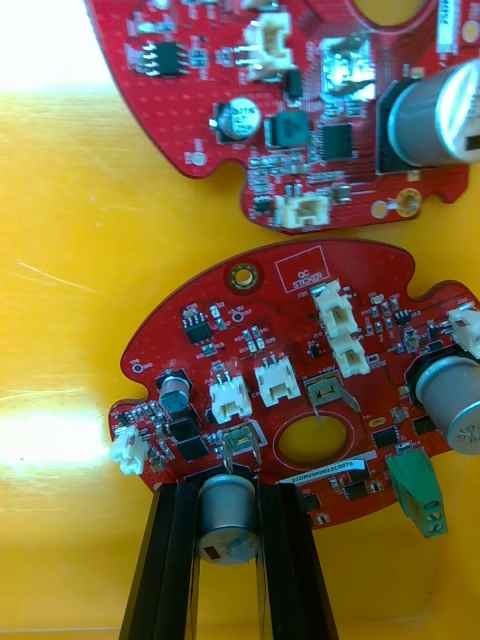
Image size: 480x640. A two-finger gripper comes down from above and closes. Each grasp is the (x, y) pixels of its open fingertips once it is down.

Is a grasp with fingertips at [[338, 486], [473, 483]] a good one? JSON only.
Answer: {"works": true}

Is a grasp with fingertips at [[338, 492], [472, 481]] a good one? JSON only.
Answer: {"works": true}

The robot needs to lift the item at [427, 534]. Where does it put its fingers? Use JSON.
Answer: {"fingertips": [[348, 493], [465, 477]]}

